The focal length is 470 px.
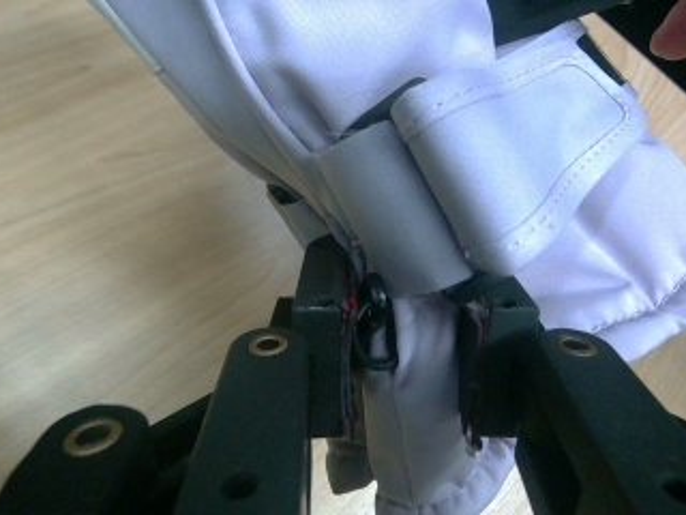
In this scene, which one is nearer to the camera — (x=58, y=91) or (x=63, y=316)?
(x=63, y=316)

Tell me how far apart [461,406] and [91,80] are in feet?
0.849

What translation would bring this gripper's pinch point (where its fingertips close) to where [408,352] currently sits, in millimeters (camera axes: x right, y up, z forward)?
(0, -10, -27)

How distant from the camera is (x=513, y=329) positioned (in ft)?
0.256

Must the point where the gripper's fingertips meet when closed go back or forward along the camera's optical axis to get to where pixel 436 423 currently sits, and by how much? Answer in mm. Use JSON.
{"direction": "back", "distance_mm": 24}

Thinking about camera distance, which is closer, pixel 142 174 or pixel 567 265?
pixel 567 265

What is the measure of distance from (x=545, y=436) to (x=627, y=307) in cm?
4.4

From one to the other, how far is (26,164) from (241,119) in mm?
191

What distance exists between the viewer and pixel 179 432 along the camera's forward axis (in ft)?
0.223

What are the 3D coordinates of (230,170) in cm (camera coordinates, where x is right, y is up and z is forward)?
(-5.9, 4.6, 24.8)

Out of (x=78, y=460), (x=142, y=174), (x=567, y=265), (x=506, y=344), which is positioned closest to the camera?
(x=78, y=460)

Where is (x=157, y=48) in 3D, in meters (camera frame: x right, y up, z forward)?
(-0.035, 0.039, 0.088)

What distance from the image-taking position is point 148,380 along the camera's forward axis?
7.69 inches

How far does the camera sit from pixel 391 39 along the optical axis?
3.17 inches

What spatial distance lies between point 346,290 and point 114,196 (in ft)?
0.598

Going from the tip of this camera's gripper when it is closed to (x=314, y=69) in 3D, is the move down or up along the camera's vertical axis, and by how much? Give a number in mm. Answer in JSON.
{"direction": "up", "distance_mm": 39}

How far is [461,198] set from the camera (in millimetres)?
73

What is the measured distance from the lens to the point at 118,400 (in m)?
0.190

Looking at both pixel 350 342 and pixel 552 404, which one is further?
pixel 350 342

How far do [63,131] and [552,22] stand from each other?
232 millimetres

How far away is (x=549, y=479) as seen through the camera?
69 mm

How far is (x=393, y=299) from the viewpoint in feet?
0.283

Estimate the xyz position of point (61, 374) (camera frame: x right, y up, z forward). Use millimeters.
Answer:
(-114, -47, 189)

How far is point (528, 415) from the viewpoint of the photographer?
3.02 inches

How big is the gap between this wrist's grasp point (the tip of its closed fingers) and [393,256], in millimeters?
33

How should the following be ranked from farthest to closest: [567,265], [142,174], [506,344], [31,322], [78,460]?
1. [142,174]
2. [31,322]
3. [567,265]
4. [506,344]
5. [78,460]
